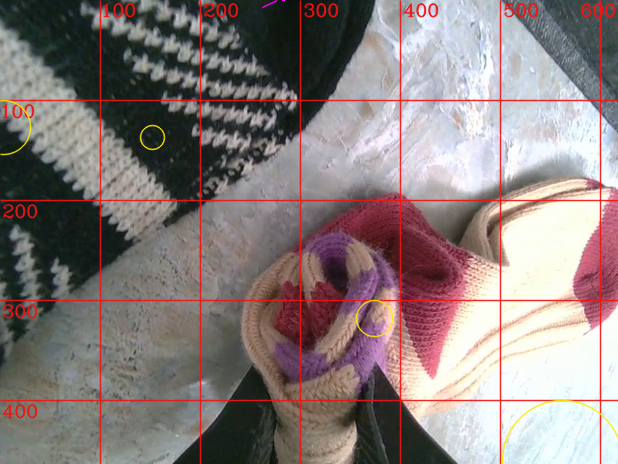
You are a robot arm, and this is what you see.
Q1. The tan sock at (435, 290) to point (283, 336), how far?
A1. 0.042m

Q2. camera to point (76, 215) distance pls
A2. 0.060m

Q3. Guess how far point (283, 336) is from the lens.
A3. 0.079m

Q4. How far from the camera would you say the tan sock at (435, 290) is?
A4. 0.097m

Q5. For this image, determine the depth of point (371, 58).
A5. 0.097m

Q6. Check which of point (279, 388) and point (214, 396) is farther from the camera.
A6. point (214, 396)

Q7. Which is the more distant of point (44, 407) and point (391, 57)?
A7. point (391, 57)

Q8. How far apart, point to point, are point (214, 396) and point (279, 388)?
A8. 0.036m

